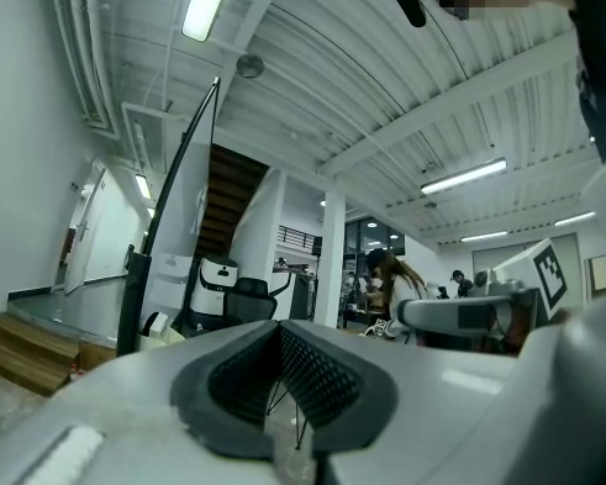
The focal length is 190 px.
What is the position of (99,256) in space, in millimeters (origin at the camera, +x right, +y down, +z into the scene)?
(-3622, 359, 2183)

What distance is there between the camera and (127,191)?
2.727m

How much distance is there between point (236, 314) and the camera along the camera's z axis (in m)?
1.604

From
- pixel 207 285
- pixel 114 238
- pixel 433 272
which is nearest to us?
pixel 207 285

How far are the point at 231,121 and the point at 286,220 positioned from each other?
2.374 metres

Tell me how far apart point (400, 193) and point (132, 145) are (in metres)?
4.437

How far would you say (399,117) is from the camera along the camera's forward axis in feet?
5.449

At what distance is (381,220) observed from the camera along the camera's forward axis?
380.2 centimetres

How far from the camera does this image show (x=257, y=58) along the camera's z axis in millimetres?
890

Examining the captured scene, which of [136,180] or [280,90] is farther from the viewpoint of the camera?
[136,180]

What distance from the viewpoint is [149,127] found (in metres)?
1.641

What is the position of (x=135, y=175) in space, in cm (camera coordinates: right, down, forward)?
(-321.2, -125.3, 256.4)

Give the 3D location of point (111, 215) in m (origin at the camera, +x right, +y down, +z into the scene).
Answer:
(-3.571, -0.435, 2.380)

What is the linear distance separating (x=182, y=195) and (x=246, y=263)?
88.22 inches

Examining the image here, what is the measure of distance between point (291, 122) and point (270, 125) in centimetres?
25.4

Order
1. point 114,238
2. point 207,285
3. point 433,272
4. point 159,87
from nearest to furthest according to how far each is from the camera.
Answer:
point 159,87
point 207,285
point 114,238
point 433,272

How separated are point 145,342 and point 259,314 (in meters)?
1.460

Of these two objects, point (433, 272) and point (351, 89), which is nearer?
point (351, 89)

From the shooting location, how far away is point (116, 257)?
275.2 cm

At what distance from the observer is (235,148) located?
2015 mm

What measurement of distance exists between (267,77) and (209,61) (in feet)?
1.879

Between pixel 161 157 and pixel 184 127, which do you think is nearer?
pixel 184 127

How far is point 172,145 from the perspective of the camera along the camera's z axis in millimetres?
1856
